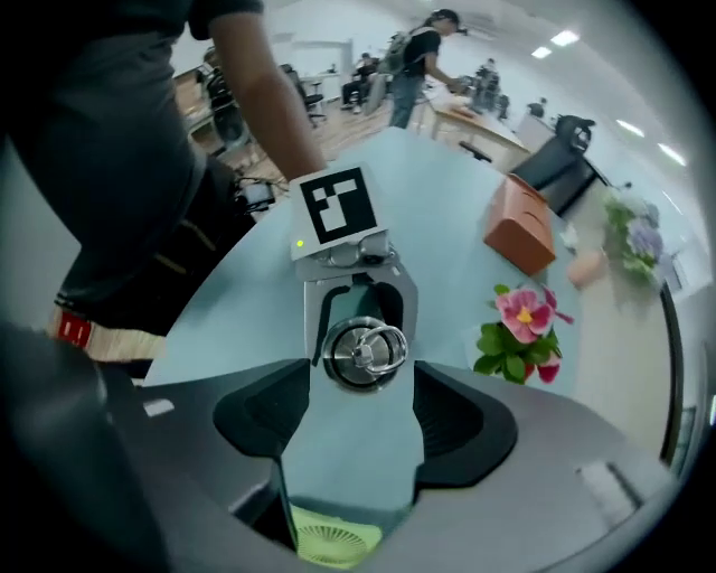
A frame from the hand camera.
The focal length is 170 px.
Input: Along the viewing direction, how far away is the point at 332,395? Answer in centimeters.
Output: 19.8 centimeters
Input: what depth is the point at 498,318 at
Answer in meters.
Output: 0.246 meters
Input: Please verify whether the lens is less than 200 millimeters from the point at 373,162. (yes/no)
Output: no
